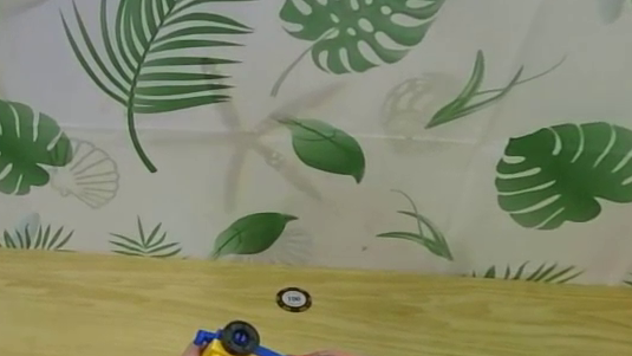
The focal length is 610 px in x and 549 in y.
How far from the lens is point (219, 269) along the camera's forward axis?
739 millimetres

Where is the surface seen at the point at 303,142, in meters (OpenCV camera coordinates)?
(-0.014, -0.042, 0.663)

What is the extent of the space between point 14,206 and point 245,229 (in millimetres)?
288

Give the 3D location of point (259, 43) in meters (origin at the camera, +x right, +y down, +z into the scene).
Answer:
(-0.054, -0.139, 0.586)

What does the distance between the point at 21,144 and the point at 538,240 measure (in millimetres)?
585

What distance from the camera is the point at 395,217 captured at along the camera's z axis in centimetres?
73.0

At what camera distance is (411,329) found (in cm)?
70.3

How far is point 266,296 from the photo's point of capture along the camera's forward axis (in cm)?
71.3

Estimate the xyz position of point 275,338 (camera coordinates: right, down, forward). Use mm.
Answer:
(-42, 191, 663)

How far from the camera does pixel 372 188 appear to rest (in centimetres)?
70.9

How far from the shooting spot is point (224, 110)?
0.64 metres

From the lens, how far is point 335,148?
2.200 ft

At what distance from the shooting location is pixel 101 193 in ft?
2.26

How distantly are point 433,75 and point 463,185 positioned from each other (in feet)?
0.48

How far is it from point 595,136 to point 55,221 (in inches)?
22.92

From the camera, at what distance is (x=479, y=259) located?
768 millimetres
